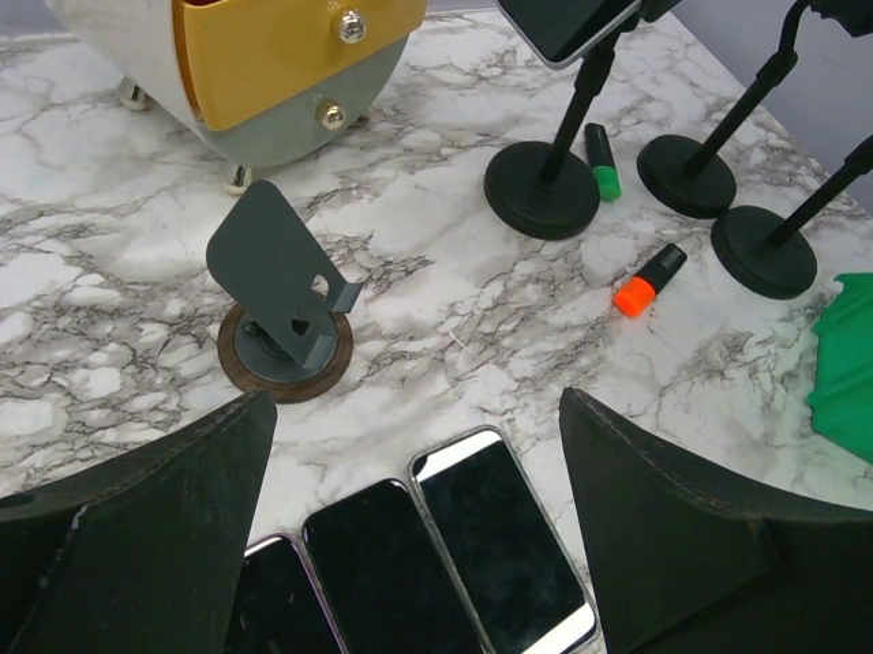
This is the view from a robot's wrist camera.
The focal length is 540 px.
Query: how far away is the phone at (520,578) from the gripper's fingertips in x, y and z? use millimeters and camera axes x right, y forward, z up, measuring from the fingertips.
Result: (57, 186, -136)
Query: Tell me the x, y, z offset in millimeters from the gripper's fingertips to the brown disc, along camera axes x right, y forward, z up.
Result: (-89, 219, -21)
